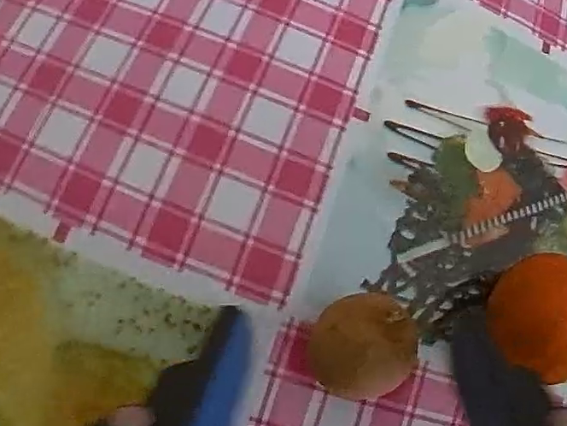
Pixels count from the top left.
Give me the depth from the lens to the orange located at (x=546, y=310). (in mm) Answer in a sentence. The depth is 122 millimeters.
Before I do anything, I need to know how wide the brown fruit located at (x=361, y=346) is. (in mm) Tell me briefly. 25 millimeters
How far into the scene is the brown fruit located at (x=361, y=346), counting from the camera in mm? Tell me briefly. 111 millimeters.
